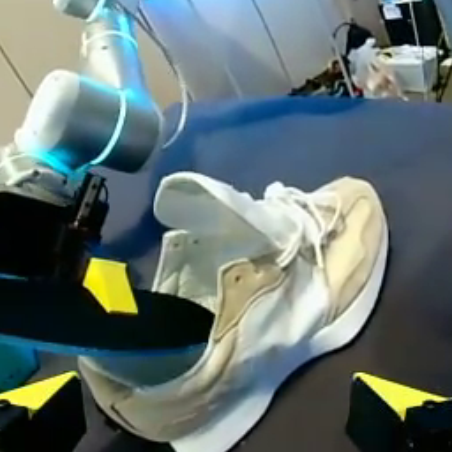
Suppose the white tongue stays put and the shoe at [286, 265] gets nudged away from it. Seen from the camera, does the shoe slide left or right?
Right.
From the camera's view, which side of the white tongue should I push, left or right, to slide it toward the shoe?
Left.
